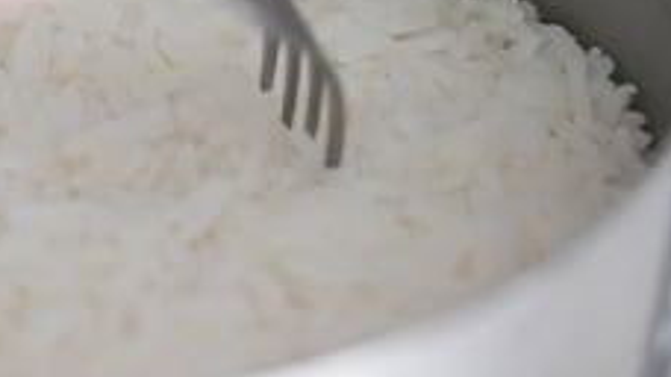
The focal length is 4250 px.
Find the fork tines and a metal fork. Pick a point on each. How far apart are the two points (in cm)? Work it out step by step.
Fork tines: pixel (316, 95), depth: about 71.3 cm
Metal fork: pixel (281, 36), depth: about 71.8 cm
Offset across the image: about 1.1 cm
Depth offset = 71.8 - 71.3 = 0.5 cm
Total distance = sqrt(offset across the image^2 + depth offset^2) = sqrt(1.1^2 + 0.5^2) = 1.2 cm
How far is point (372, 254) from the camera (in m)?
0.679
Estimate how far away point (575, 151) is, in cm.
71.7
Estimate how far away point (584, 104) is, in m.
0.733
